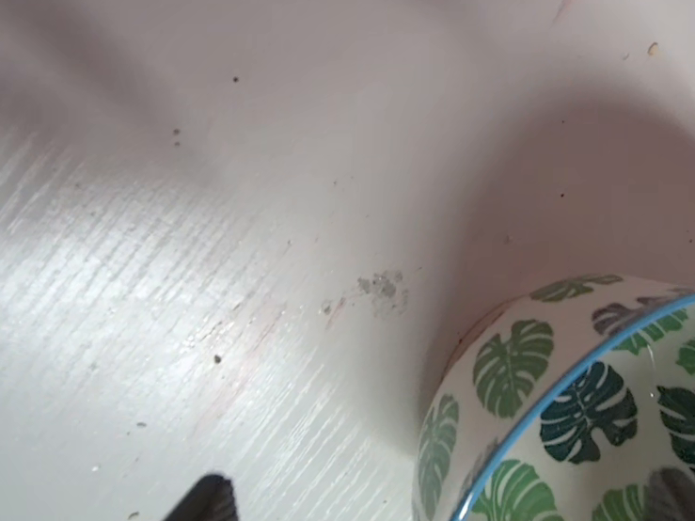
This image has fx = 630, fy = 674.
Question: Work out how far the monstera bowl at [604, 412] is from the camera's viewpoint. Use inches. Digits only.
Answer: 8.4

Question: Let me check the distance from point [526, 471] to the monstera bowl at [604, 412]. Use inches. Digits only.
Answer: 1.2

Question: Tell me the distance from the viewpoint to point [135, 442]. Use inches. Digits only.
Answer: 6.5

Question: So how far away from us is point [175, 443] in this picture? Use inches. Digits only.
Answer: 6.6

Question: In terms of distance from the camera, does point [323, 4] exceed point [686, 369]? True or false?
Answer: false

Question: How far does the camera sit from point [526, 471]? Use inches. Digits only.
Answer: 8.3

